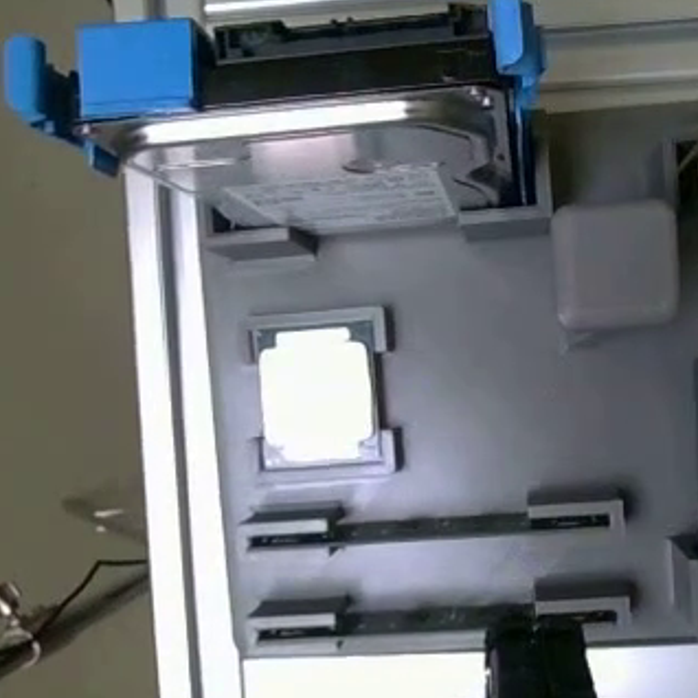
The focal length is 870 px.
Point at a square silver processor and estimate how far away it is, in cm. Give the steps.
Position in the image: (317, 358)
Endpoints: (315, 312), (330, 480)
Span in the image = sqrt((330 - 315)^2 + (480 - 312)^2) = 169 px
True span: about 6.5 cm
Depth = focal length * true span / span in the image = 870 * 6.5 / 169 = 33.5 cm
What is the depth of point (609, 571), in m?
0.335
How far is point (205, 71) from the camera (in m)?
0.192
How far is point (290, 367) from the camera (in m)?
0.328
